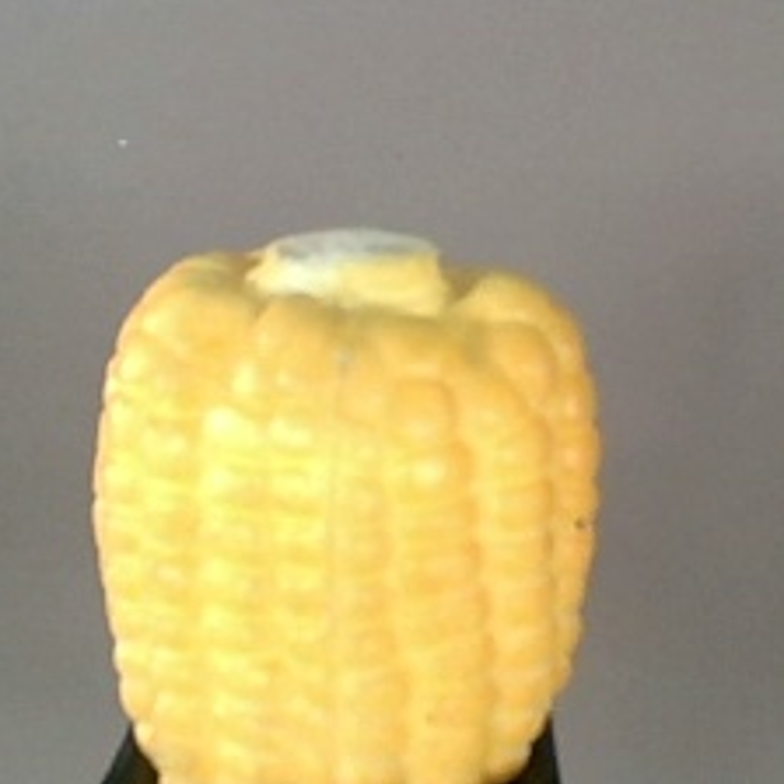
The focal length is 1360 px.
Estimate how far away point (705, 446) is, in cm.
39.3
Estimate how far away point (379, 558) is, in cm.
11.9
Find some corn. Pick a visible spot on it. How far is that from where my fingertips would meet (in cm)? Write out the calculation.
Where the fingertips would meet: pixel (357, 750), depth ≈ 16.4 cm
Corn: pixel (348, 453), depth ≈ 11.8 cm
Forward = object depth − fingertip depth = 11.8 − 16.4 = -4.6 cm
Right of the fingertips ≈ 0.2 cm
Down from the fingertips ≈ -4.3 cm
Distance = √(forward² + right² + down²) = √((-4.6)² + 0.2² + (-4.3)²) = 6.3 cm
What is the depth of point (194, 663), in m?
0.124
